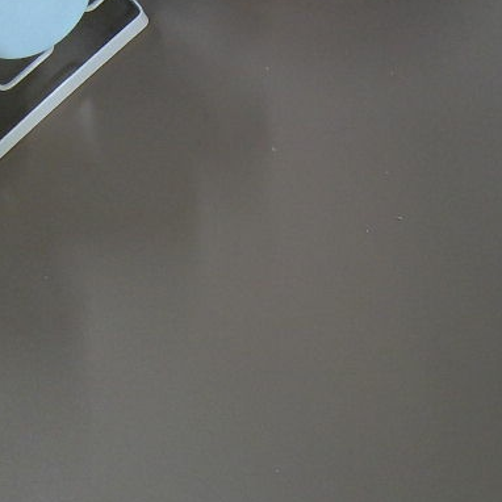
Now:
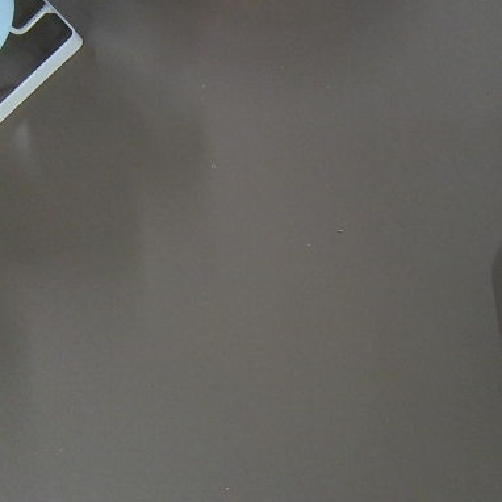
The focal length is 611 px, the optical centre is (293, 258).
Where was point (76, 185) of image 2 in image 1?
[137, 164]
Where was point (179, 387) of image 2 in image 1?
[232, 367]
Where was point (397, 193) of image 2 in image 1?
[458, 183]
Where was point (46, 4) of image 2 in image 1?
out of view
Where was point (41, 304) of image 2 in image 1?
[99, 280]
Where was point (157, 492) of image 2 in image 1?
[206, 471]
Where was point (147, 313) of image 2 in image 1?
[203, 293]
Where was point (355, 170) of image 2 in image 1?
[416, 157]
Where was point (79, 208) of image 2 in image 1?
[139, 186]
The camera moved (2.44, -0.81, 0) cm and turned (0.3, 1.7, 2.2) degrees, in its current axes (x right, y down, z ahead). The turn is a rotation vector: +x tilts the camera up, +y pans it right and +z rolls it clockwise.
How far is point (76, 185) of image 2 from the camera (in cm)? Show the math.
In image 1: (137, 164)
Lens distortion: small
With the camera's turn undone = (137, 164) rotated by (-0.3, -1.7, -2.2) degrees = (114, 173)
Shift in x = 114 - 76 = 38 px
Pixels from centre = 114 - 293 = -179 px
Depth = (focal length · move right - pixels from centre · move ahead) / shift = (611 · 2.44 - (-179) · 0) / 38 = (1490.84 - 0) / 38 = 1490.84 / 38 = 39.2 cm
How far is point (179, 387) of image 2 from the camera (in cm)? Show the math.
In image 1: (232, 367)
Lens distortion: small
With the camera's turn undone = (232, 367) rotated by (-0.3, -1.7, -2.2) degrees = (218, 373)
Shift in x = 218 - 179 = 39 px
Pixels from centre = 218 - 293 = -75 px
Depth = (focal length · move right - pixels from centre · move ahead) / shift = (611 · 2.44 - (-75) · 0) / 39 = (1490.84 - 0) / 39 = 1490.84 / 39 = 38.2 cm
